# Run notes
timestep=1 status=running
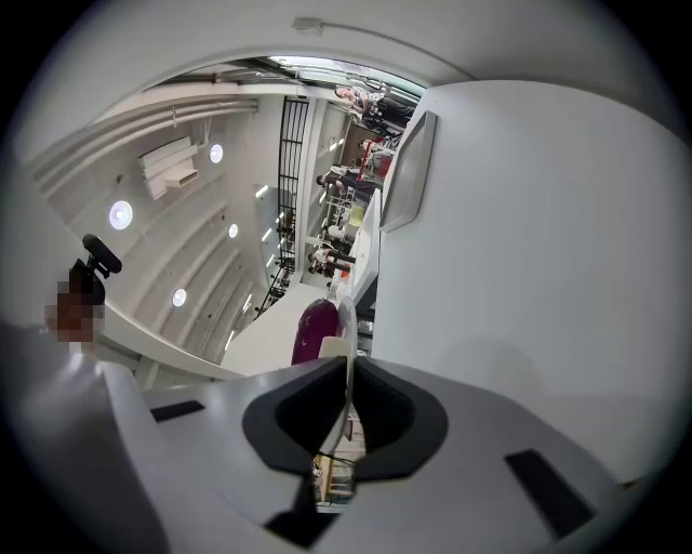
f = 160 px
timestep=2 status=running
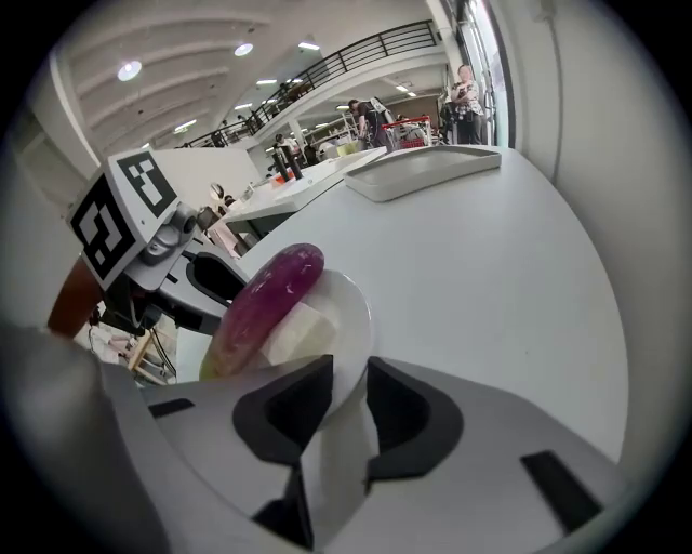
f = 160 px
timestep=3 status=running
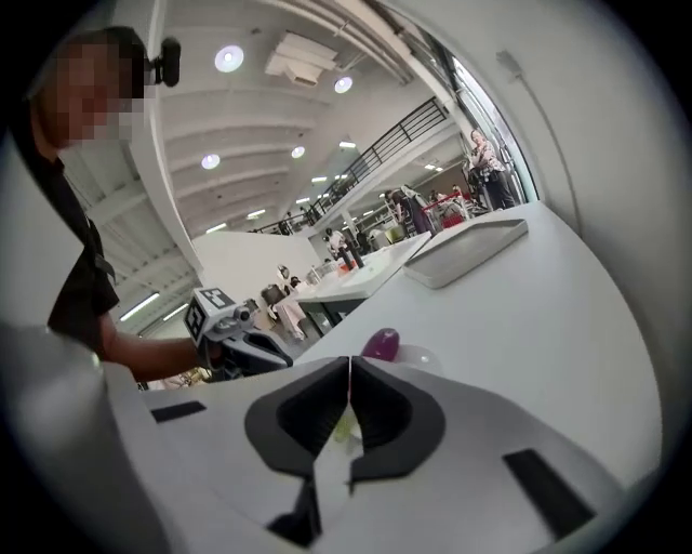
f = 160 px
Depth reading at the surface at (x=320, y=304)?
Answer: 3.1 feet
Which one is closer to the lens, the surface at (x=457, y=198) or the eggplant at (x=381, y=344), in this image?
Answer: the eggplant at (x=381, y=344)
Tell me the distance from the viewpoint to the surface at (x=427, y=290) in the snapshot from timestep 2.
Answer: 0.4 feet
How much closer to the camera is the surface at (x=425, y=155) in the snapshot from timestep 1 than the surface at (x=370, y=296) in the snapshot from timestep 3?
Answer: 0.7 feet
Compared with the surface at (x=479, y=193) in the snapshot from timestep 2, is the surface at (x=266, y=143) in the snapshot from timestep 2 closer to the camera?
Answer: no
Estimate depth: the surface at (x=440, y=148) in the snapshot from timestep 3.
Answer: 12.6 feet
